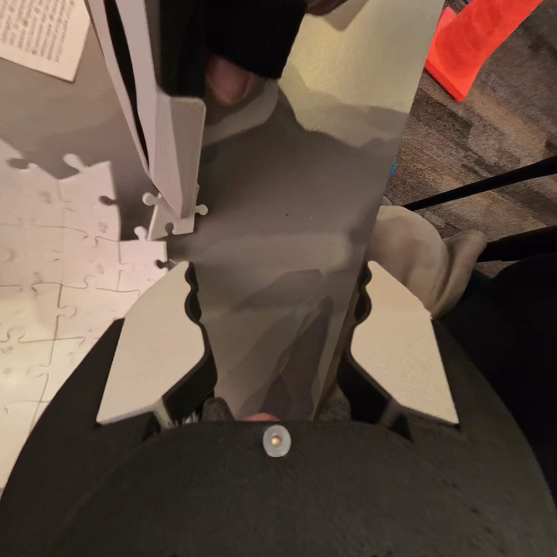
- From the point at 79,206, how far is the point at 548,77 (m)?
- Around 2.201 m, point to point.
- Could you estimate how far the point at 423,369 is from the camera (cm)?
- About 6.7 cm from the camera.
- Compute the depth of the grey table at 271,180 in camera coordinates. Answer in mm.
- Maybe 154 mm.
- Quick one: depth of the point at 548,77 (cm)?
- I'd estimate 126.3 cm.
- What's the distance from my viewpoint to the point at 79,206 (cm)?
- 12.2 cm from the camera.
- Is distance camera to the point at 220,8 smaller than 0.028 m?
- No.
